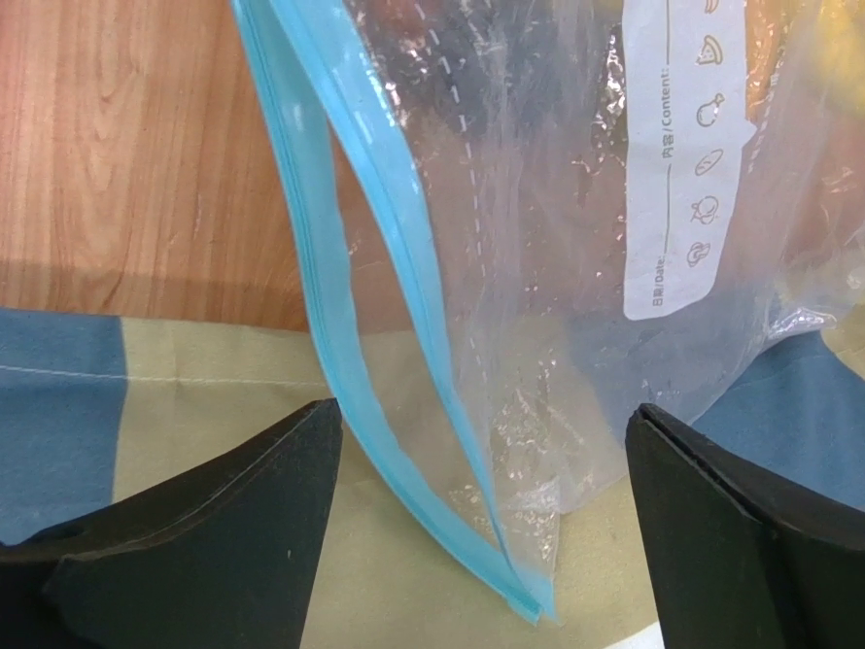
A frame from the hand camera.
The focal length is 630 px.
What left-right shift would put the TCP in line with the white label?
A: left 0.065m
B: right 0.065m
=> B
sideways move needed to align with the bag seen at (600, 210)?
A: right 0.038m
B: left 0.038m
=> A
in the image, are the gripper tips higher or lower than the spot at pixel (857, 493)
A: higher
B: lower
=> A
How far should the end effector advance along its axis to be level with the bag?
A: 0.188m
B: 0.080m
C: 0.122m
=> B
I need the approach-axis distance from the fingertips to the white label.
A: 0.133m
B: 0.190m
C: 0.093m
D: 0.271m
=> C
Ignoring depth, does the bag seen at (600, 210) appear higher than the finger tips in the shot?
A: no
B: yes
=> B
